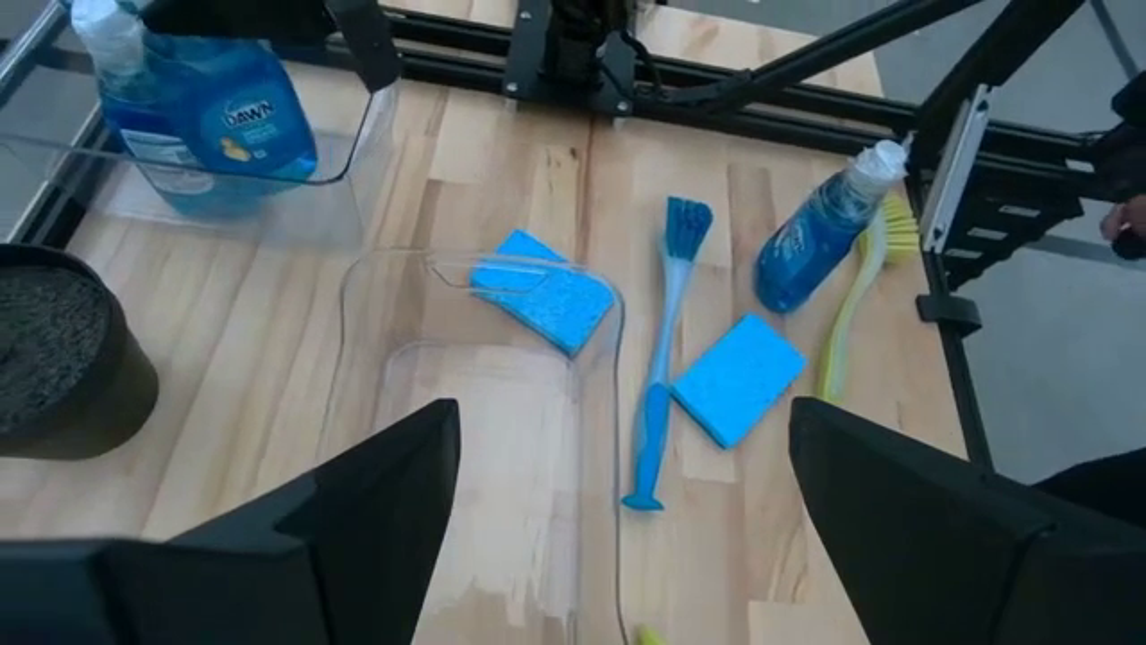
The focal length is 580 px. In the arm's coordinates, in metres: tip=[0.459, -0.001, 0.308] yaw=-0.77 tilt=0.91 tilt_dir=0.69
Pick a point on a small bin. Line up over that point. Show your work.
Small bin: at (523, 588)
Going straight down, the gripper lands at: (527, 607)
Offset right in the picture ≈ -0.003 m
Offset up in the picture ≈ 0.011 m
Picture right, in the arm's axes = (cos(yaw), sin(yaw)) = (cos(-0.77), sin(-0.77)) = (0.718, -0.696)
Picture up, in the arm's axes = (-sin(yaw), cos(yaw)) = (0.696, 0.718)
Move = offset right × picture right + offset up × picture up = -0.003 × (0.718, -0.696) + 0.011 × (0.696, 0.718) = (0.006, 0.010) m
New position = tip + move = (0.459, -0.001) + (0.006, 0.010) = (0.465, 0.009) m
Distance to move = √(0.006² + 0.010²) = 0.012 m
Already lined up (within 0.02 m)? 0.012 < 0.02, so yes
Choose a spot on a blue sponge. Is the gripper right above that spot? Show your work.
Blue sponge: at (749, 366)
Going straight down, the gripper lands at: (527, 607)
Offset right in the picture ≈ 0.166 m
Offset up in the picture ≈ 0.174 m
Picture right, in the arm's axes = (cos(yaw), sin(yaw)) = (cos(-0.77), sin(-0.77)) = (0.718, -0.696)
Picture up, in the arm's axes = (-sin(yaw), cos(yaw)) = (0.696, 0.718)
Move = offset right × picture right + offset up × picture up = 0.166 × (0.718, -0.696) + 0.174 × (0.696, 0.718) = (0.240, 0.009) m
New position = tip + move = (0.459, -0.001) + (0.240, 0.009) = (0.699, 0.008) m
Distance to move = √(0.240² + 0.009²) = 0.240 m
Lined up (within 0.02 m)? 0.240 ≥ 0.02, so no
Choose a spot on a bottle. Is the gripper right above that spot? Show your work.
Bottle: at (806, 249)
Going straight down, the gripper lands at: (527, 607)
Offset right in the picture ≈ 0.195 m
Offset up in the picture ≈ 0.241 m
Picture right, in the arm's axes = (cos(yaw), sin(yaw)) = (cos(-0.77), sin(-0.77)) = (0.718, -0.696)
Picture up, in the arm's axes = (-sin(yaw), cos(yaw)) = (0.696, 0.718)
Move = offset right × picture right + offset up × picture up = 0.195 × (0.718, -0.696) + 0.241 × (0.696, 0.718) = (0.308, 0.037) m
New position = tip + move = (0.459, -0.001) + (0.308, 0.037) = (0.767, 0.036) m
Distance to move = √(0.308² + 0.037²) = 0.310 m
Lined up (within 0.02 m)? 0.310 ≥ 0.02, so no
